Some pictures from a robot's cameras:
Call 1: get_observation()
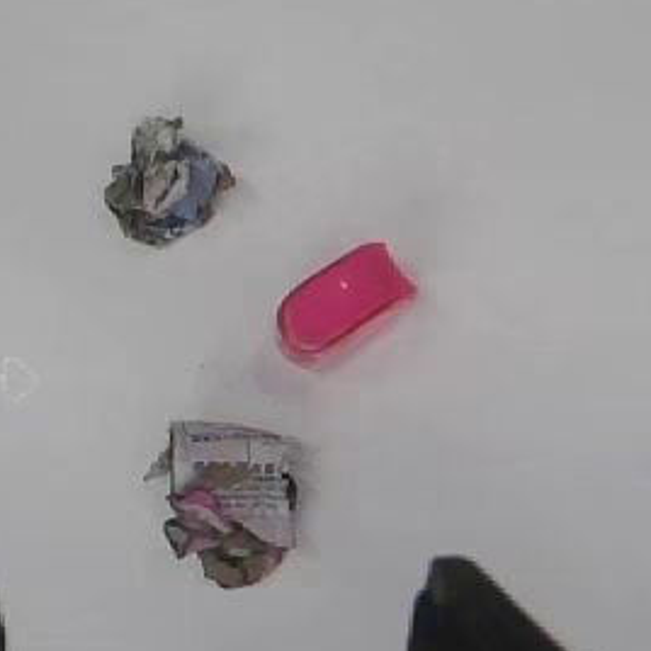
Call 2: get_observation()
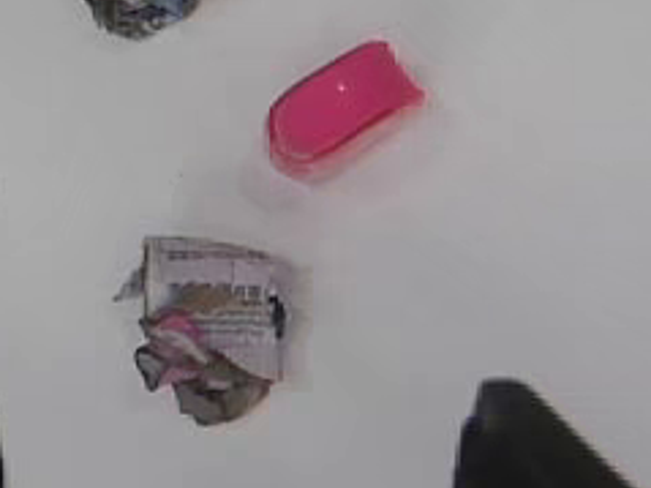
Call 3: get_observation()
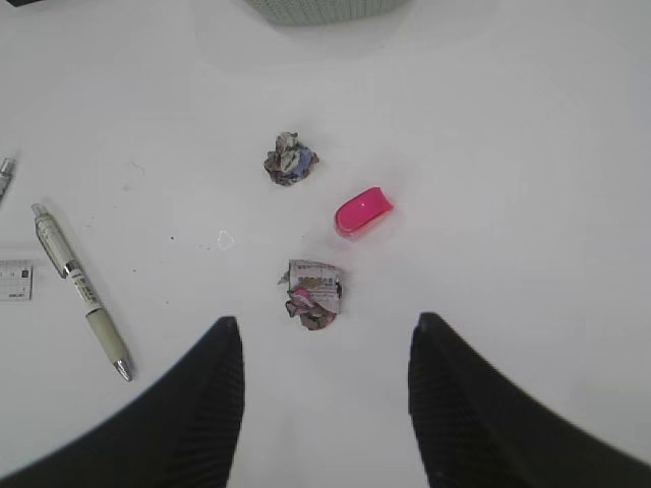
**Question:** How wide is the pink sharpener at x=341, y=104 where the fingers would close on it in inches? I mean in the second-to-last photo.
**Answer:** Roughly 0.8 in.

